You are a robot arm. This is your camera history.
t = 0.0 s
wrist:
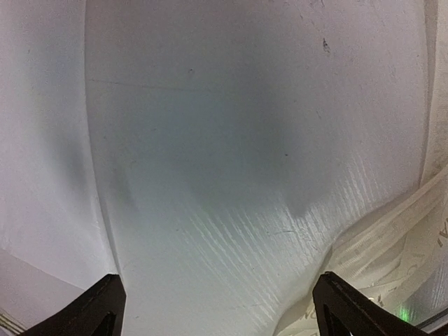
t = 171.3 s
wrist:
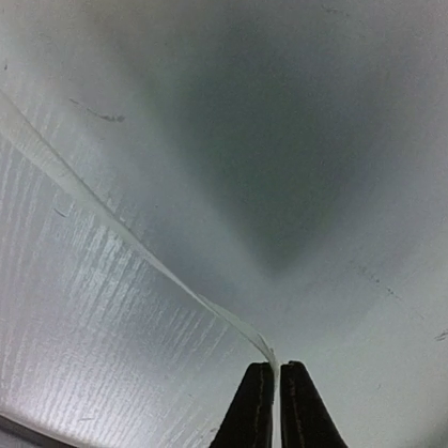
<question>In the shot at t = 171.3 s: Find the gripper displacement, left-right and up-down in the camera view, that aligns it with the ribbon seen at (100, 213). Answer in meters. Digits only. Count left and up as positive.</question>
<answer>(0.052, 0.039)</answer>
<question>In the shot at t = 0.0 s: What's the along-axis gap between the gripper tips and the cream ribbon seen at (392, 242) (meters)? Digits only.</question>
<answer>0.019</answer>
